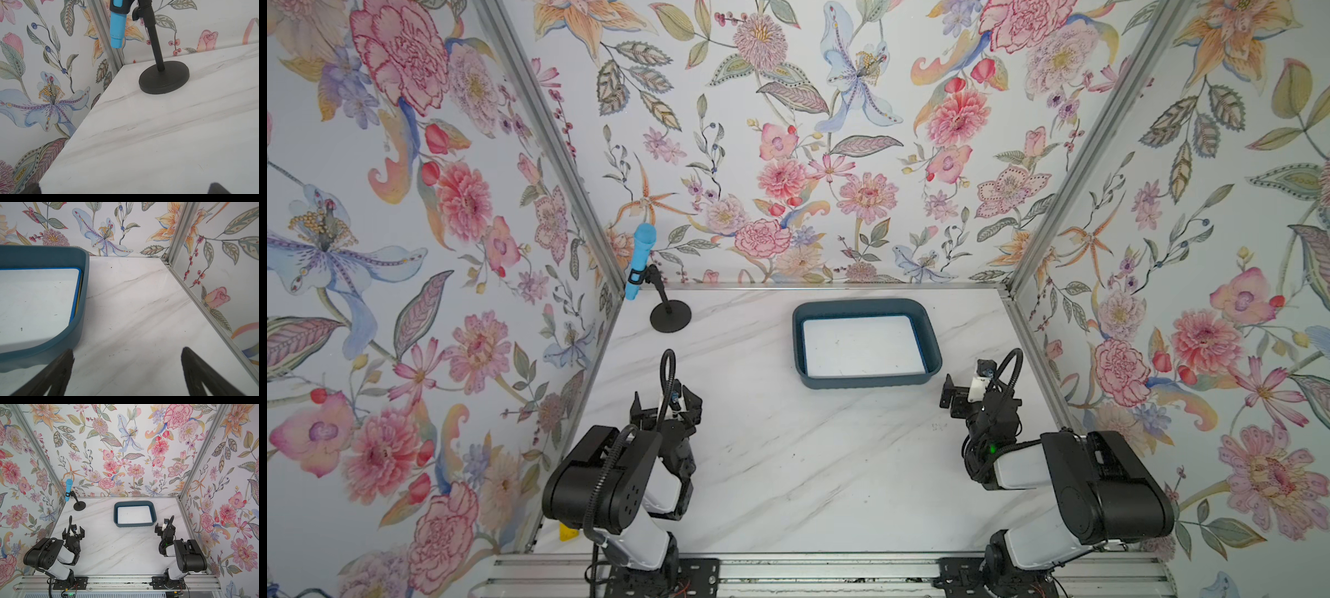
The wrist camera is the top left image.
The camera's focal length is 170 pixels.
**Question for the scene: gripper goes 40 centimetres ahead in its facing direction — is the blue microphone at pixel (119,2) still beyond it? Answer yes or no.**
no

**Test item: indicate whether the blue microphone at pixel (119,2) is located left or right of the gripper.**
left

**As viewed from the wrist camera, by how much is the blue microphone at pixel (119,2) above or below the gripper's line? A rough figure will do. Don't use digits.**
nine centimetres up

